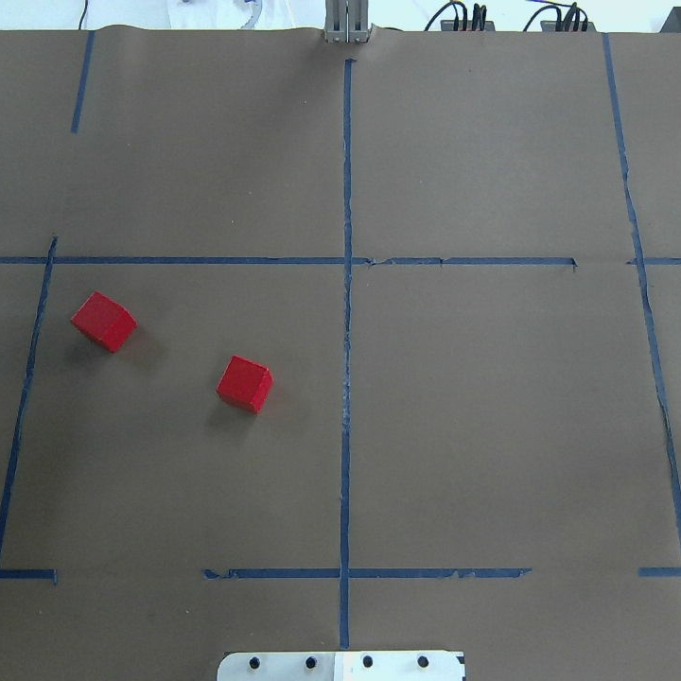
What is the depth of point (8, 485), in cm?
78.9
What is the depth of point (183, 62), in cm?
101.9
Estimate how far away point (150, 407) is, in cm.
82.5
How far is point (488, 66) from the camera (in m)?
1.019
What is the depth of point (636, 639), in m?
0.734
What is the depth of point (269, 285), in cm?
88.7
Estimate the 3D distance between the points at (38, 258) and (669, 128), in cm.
92.0
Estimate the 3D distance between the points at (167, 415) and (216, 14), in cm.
77.4
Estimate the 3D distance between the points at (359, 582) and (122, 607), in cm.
26.7
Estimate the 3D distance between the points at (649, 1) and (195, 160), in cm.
88.4
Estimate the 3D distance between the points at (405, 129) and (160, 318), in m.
0.448
